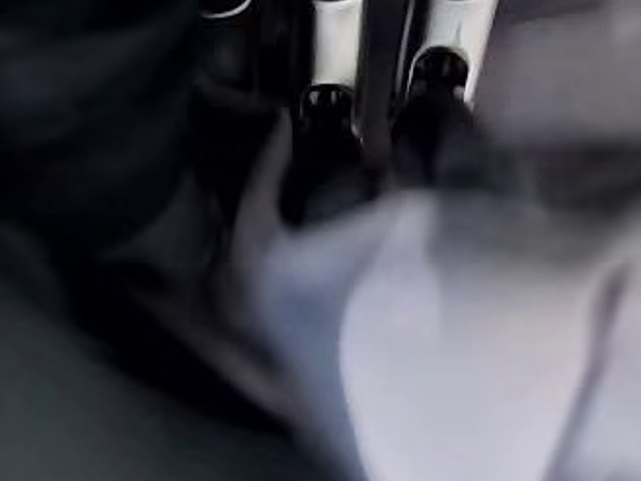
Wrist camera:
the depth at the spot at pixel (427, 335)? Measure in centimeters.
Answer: 6.9 cm
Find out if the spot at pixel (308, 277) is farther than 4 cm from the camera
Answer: yes
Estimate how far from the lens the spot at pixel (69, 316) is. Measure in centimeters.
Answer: 6.6 cm
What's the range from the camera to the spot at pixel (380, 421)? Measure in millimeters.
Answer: 68 mm
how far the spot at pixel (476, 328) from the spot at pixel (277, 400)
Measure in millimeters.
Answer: 25 mm
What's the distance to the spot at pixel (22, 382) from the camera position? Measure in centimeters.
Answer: 6.0 cm
